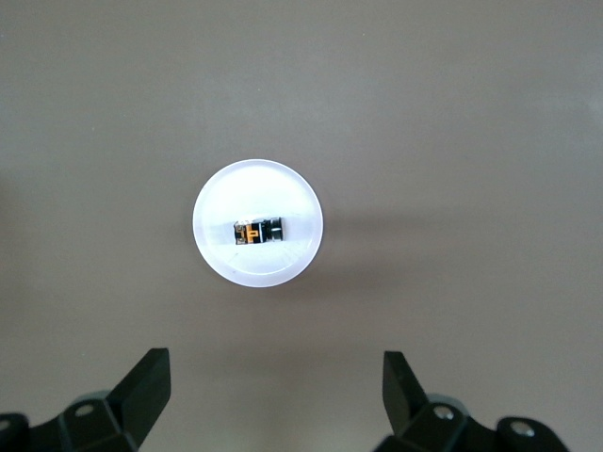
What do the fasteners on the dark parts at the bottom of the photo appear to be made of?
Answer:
Shiny, silver-coloured metal
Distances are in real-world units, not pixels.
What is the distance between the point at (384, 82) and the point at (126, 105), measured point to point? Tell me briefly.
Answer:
Straight line: 361 millimeters.
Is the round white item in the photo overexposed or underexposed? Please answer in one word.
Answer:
Overexposed
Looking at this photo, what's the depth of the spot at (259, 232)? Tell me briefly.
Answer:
Roughly 505 millimeters from the viewpoint.
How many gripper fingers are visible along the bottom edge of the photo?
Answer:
Two gripper fingers are visible.
